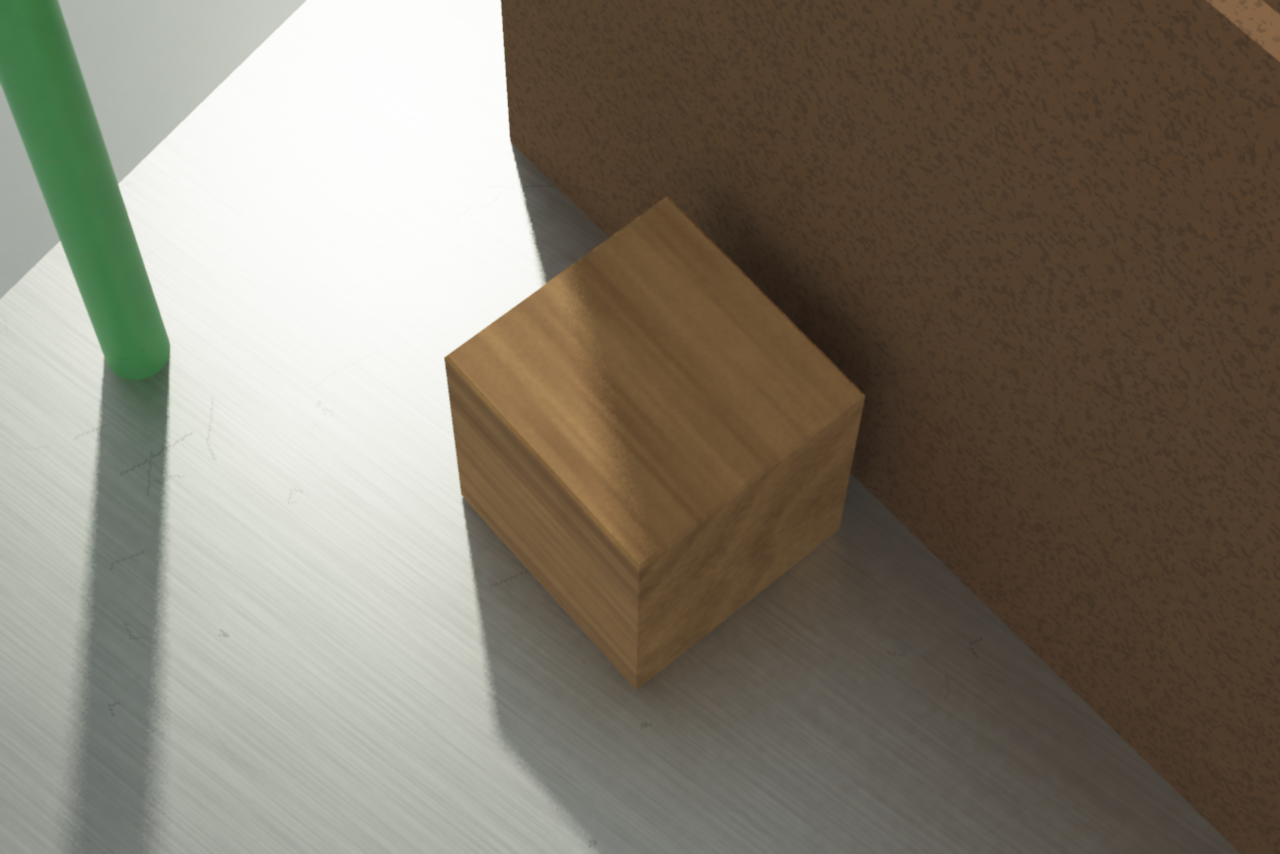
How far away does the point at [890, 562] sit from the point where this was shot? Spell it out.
Forty-three centimetres.
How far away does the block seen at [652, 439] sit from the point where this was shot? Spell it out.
Thirty-eight centimetres.
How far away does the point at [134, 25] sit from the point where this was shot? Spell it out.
Forty-seven centimetres.
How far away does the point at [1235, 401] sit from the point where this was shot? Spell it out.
Thirty-two centimetres.
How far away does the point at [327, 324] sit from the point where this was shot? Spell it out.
Forty-five centimetres.
